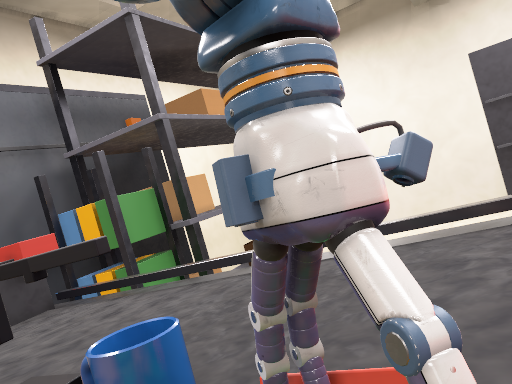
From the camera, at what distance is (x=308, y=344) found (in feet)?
0.89

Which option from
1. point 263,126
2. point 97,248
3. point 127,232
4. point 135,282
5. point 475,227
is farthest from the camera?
point 127,232

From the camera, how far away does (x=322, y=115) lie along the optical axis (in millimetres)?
192

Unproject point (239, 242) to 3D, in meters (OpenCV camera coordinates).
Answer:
(-0.215, 0.658, 5.836)

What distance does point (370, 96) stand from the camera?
19.599ft

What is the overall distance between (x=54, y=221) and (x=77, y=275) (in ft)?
1.60

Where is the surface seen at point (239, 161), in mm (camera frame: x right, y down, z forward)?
(-7, -14, 203)

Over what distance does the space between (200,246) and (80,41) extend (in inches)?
45.55

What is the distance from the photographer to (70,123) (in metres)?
2.35

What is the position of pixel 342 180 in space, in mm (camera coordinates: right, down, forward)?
(34, -4, 175)

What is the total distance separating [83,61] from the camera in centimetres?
243.9

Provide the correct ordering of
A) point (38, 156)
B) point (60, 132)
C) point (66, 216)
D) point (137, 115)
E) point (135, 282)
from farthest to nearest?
point (137, 115)
point (60, 132)
point (38, 156)
point (66, 216)
point (135, 282)

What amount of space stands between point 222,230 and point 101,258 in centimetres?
324.1

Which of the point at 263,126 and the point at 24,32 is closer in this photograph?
the point at 263,126

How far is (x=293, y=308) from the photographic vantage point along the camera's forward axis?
267mm

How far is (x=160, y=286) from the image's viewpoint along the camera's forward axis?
46.96 inches

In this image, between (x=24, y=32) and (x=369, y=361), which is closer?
(x=369, y=361)

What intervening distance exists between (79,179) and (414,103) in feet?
15.20

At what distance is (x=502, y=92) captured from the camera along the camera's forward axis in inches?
130.33

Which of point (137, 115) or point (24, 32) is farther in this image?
point (24, 32)

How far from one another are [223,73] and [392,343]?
0.446 feet

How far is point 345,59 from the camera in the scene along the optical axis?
19.855 ft

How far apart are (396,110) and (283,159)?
604.2 cm
